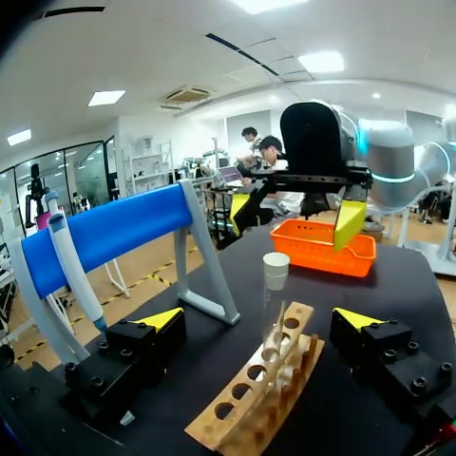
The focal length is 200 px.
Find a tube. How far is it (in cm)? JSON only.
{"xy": [275, 286], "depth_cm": 16.1}
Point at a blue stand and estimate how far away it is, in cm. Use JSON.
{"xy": [105, 238], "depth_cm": 19.9}
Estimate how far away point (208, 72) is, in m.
2.357
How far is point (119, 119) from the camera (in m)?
3.203
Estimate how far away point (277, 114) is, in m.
4.900
